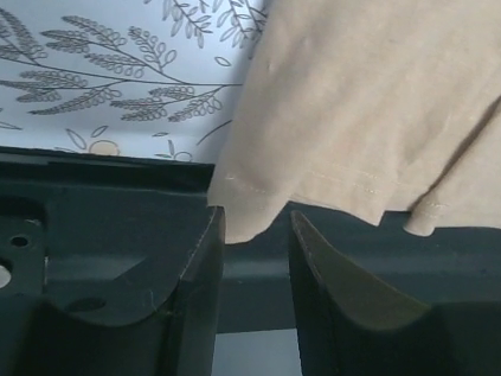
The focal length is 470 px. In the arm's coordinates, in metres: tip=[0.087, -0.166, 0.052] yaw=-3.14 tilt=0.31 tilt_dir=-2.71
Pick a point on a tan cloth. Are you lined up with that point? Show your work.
Tan cloth: pixel (448, 67)
Going straight down, the gripper lands at: (231, 165)
Gap right in the picture ~ 0.088 m
Gap up in the picture ~ 0.022 m
Picture right, in the arm's axes = (cos(yaw), sin(yaw)) = (cos(-3.14), sin(-3.14)) = (-1.000, -0.002)
Picture up, in the arm's axes = (-sin(yaw), cos(yaw)) = (0.002, -1.000)
Move = gap right * picture right + gap up * picture up = 0.088 * (-1.000, -0.002) + 0.022 * (0.002, -1.000) = (-0.088, -0.022) m
Target = tip + move = (0.087, -0.166) + (-0.088, -0.022) = (-0.001, -0.188) m
Length of the move = sqrt((-0.088)**2 + (-0.022)**2) = 0.091 m
Lined up (within 0.02 m)? 0.091 >= 0.02, so no
